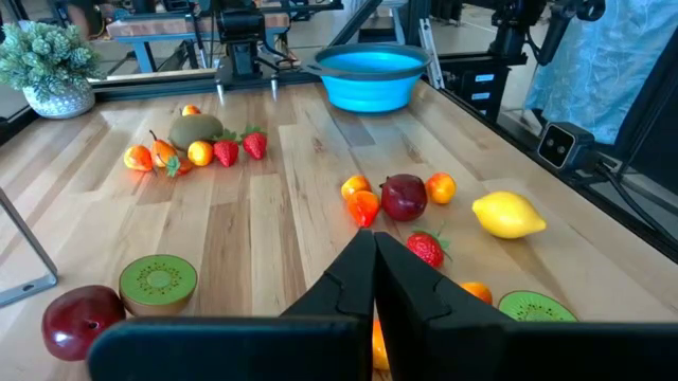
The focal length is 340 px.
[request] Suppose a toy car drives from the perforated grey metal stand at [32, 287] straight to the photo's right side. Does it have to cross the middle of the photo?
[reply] yes
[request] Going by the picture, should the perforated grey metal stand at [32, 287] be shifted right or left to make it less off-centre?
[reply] right
